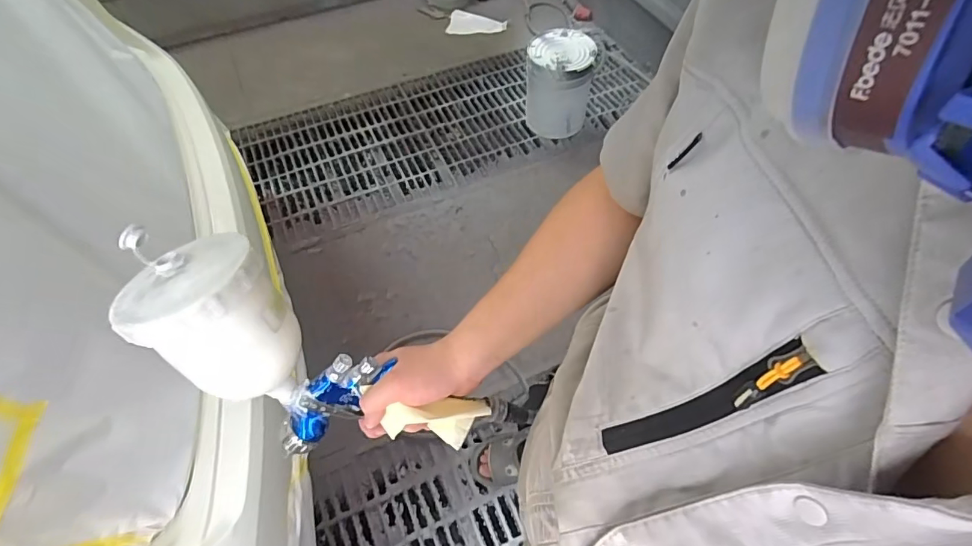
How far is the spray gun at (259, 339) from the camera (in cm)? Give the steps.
Edge pixels: (123, 231), (460, 448)
Actual size ≈ 35.9 cm
Apparent size = √((460 - 123)² + (448 - 231)²) = 401 px
Focal length ≈ 470 px
Distance = focal length × actual size / apparent size = 470 × 35.9 / 401 = 42.1 cm
